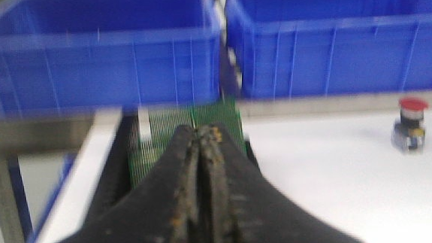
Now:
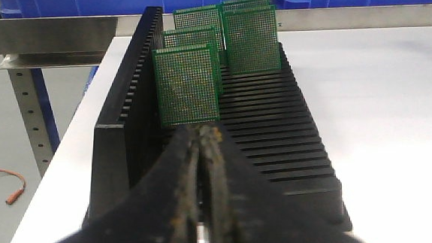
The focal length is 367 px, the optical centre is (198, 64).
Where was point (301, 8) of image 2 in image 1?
[267, 99]
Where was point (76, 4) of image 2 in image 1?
[57, 108]
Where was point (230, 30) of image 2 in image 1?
hidden
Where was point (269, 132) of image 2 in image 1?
hidden
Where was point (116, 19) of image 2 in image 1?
[97, 120]
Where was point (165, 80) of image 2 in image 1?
hidden
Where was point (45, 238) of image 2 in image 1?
out of view
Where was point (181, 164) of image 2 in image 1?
on the gripper
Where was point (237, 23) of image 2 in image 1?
hidden
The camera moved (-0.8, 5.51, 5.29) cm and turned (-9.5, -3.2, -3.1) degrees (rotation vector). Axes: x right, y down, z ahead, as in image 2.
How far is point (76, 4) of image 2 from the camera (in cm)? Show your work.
Same point in image 1: (57, 108)
Lens distortion: small
Without the rotation = (57, 108) rotated by (9.5, 3.2, 3.1) degrees = (80, 40)
Parallax in y = 40 − 4 = 36 px
Pixels from centre = 40 − 64 = -24 px
Depth = (focal length × move down − pixels from centre × move ahead) / parallax = (367 × 5.51 − (-24) × 5.29) / 36 = (2022.17 − (-126.96)) / 36 = 2149.13 / 36 = 59.7 cm
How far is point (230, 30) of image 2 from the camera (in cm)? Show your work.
Same point in image 1: hidden, so can't triangulate
Estimated depth ≈ 42.7 cm
